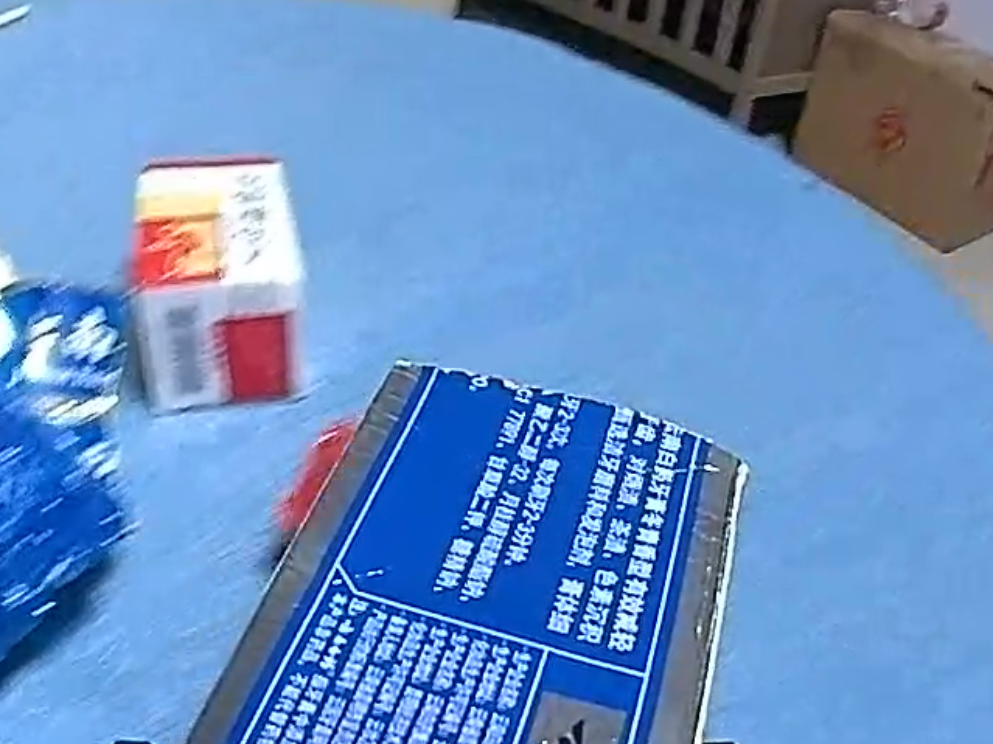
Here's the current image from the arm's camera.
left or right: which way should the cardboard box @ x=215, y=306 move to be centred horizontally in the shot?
right
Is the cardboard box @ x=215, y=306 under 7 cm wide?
yes
